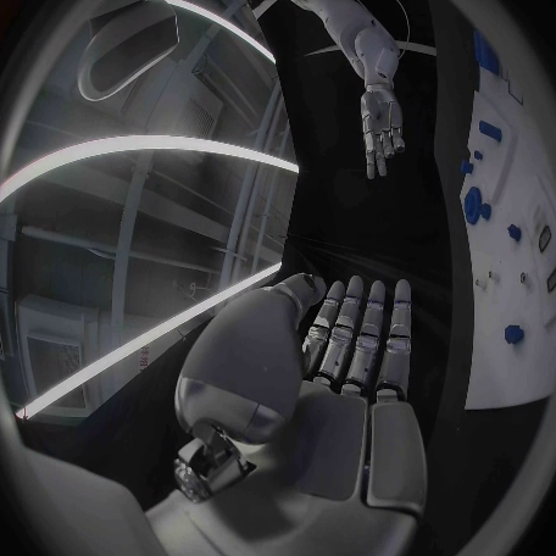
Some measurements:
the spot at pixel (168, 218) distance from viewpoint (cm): 167.2
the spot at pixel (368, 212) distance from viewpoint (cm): 106.4
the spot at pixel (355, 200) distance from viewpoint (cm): 113.5
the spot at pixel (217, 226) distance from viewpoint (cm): 232.7
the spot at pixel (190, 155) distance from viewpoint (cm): 178.6
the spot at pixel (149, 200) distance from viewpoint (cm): 142.2
